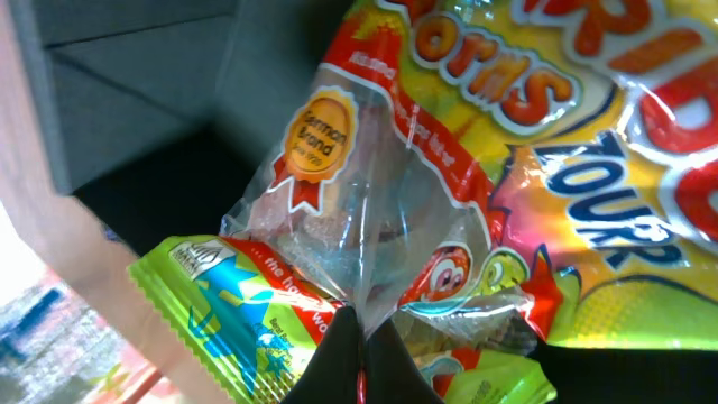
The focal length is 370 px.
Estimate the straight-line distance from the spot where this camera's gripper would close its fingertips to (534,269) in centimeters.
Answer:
5.7

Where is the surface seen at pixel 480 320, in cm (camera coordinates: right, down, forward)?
(3.9, 3.7, 11.2)

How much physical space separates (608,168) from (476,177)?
33 mm

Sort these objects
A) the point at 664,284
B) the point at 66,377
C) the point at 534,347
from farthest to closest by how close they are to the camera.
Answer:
1. the point at 66,377
2. the point at 534,347
3. the point at 664,284

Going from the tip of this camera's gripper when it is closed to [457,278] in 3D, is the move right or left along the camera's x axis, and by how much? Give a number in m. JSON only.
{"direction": "right", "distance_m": 0.032}

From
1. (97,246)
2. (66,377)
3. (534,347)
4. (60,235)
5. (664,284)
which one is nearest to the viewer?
(664,284)

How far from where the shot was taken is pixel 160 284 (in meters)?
0.12

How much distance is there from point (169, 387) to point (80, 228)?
0.66 m

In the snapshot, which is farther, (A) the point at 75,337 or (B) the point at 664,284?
(A) the point at 75,337

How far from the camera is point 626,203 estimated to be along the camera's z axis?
0.302 feet

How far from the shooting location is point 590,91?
8.6cm

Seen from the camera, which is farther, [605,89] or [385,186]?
[385,186]

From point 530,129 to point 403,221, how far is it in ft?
0.15

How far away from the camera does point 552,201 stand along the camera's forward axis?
0.10 metres

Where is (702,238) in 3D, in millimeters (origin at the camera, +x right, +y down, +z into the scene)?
(85, 9, 88)

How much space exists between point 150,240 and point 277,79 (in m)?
0.09

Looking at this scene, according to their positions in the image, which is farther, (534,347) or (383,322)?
(534,347)

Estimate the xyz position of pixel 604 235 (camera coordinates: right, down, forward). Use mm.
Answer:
(67, 9, 98)

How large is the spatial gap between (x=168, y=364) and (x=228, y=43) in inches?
25.62

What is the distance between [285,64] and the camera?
154mm

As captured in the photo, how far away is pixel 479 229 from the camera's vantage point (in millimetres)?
111

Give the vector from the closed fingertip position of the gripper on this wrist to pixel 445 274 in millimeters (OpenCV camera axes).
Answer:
(28, -12, 19)

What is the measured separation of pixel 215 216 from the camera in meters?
0.17

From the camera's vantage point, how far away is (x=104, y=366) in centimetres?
88.0

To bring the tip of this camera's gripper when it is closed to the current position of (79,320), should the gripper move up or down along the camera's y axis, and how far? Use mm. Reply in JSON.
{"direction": "down", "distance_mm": 264}

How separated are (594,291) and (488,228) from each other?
0.03 meters

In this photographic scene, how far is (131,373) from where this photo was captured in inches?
35.29
